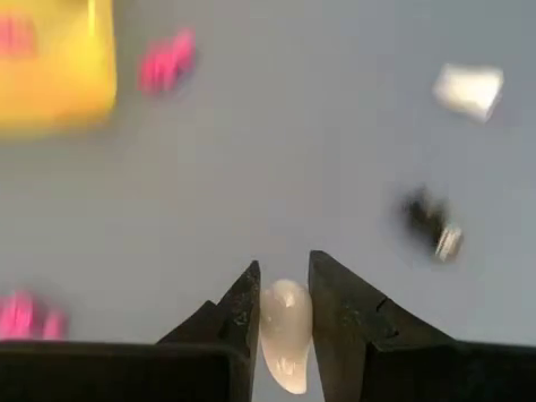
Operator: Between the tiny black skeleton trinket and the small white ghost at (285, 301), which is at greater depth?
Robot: the tiny black skeleton trinket
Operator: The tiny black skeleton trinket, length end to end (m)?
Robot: 0.037m
